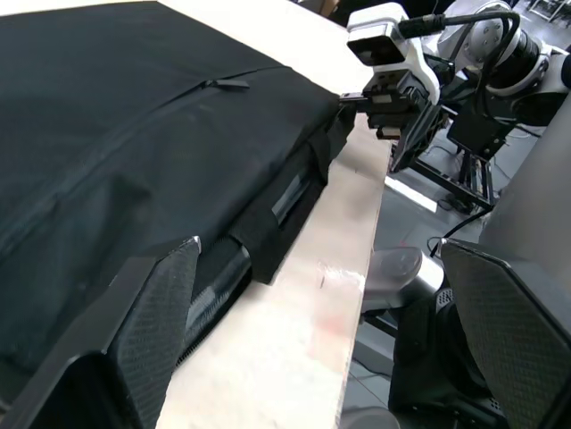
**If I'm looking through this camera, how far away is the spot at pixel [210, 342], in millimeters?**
211 millimeters

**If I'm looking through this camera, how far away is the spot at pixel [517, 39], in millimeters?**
337 millimeters

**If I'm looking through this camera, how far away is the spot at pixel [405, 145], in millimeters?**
321 millimeters

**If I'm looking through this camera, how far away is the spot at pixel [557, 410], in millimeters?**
62 millimeters

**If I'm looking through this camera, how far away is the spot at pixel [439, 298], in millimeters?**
389 millimeters

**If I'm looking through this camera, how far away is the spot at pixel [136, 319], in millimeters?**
63 millimeters

